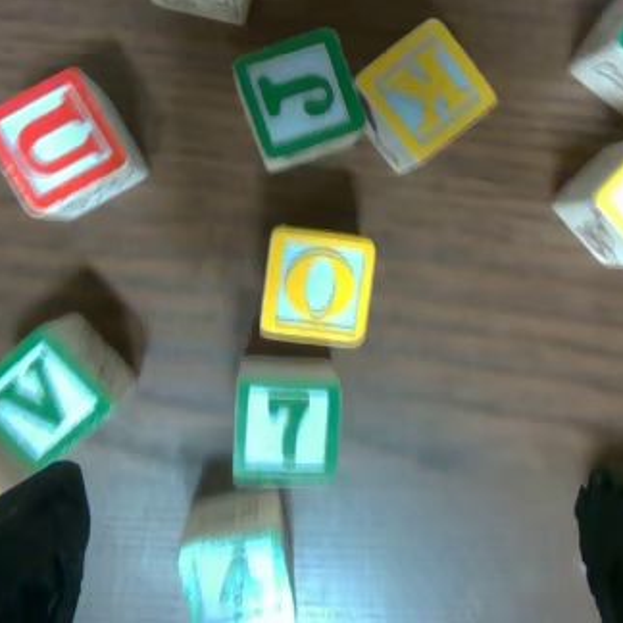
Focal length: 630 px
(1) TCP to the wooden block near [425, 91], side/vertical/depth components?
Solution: 0.028 metres to the right / 0.042 metres up / 0.110 metres forward
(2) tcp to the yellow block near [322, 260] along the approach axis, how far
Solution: approximately 0.088 metres
